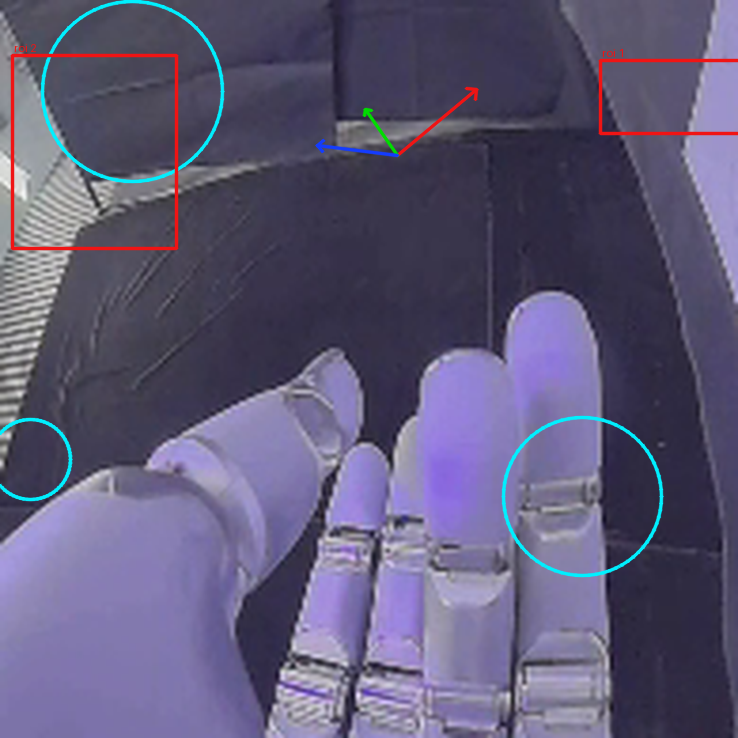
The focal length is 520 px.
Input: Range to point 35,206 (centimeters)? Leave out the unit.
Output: 160
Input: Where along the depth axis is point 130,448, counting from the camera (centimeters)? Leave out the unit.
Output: 88
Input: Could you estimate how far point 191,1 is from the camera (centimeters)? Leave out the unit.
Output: 101
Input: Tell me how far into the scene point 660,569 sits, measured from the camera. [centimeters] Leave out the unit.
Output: 67
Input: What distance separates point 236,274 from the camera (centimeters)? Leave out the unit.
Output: 107
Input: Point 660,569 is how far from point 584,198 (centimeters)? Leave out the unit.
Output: 59
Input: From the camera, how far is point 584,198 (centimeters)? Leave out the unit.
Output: 103
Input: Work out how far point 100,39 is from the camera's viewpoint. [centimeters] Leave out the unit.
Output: 105
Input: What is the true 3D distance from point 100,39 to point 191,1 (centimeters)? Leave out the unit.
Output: 23
